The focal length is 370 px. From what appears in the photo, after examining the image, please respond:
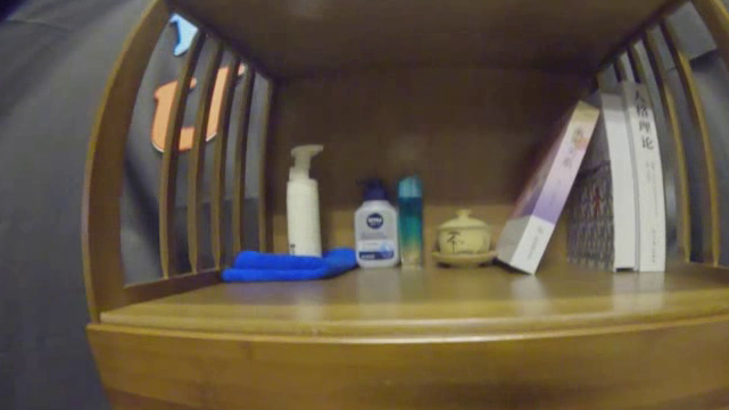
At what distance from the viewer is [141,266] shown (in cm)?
93.0

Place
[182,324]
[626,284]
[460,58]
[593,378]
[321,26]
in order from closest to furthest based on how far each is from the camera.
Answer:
[593,378] < [182,324] < [626,284] < [321,26] < [460,58]

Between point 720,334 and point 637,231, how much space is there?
0.210m

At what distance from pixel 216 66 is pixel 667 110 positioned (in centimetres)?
54.9

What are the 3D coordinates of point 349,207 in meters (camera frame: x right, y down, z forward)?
(-0.023, 0.003, 0.560)

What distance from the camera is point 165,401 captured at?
202 mm

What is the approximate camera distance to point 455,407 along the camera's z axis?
16.4 cm

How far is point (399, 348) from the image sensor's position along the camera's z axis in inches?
6.86

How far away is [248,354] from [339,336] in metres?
0.060

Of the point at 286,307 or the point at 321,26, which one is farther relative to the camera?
the point at 321,26

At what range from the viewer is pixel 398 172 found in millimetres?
553

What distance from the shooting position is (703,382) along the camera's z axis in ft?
0.413

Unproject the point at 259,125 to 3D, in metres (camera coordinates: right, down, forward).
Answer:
(-0.177, -0.158, 0.582)

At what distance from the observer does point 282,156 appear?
595mm

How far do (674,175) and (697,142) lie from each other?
0.059m

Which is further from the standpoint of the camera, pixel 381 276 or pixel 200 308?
pixel 381 276

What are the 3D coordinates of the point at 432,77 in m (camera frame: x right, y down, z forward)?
(0.098, -0.246, 0.566)

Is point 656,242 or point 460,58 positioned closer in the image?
point 656,242

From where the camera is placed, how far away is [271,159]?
0.593 metres

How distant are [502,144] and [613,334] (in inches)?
16.90

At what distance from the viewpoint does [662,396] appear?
13.3 cm

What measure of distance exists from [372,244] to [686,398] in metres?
0.426

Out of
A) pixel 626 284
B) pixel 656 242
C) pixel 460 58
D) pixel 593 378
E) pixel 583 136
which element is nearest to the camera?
pixel 593 378
